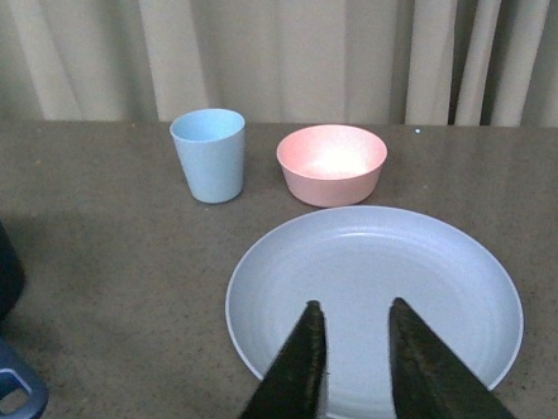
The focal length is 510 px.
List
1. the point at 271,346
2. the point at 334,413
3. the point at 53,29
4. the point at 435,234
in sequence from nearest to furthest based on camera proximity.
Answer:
1. the point at 334,413
2. the point at 271,346
3. the point at 435,234
4. the point at 53,29

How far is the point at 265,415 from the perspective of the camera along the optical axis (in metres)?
0.069

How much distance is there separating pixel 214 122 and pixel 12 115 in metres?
0.418

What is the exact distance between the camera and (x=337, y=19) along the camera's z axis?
0.605 meters

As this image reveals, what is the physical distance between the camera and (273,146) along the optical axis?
65.5cm

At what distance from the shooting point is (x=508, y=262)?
0.449m

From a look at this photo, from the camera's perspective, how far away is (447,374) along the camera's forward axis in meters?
0.075

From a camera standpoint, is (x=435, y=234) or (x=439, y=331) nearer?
(x=439, y=331)

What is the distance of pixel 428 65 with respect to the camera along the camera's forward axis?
24.90 inches

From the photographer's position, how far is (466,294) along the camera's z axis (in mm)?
406

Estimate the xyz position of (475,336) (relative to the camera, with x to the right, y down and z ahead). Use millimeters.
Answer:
(149, 96, 373)

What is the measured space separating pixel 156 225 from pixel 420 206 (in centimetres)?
27.5

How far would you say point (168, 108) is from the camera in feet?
2.365

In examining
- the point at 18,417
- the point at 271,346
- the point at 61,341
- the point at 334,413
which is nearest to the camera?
the point at 18,417

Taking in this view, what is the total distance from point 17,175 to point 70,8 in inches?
8.69

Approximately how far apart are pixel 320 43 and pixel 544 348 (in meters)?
0.437

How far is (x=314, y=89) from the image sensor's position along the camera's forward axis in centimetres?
67.5

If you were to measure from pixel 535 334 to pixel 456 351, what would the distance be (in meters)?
0.071

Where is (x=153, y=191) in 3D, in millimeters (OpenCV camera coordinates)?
(-140, -20, 579)

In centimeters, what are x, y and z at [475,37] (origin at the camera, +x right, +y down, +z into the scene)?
(24.4, -21.5, 60.7)

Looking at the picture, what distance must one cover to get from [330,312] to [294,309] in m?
0.030

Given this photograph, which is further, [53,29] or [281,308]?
[53,29]

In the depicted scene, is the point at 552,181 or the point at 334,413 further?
the point at 552,181
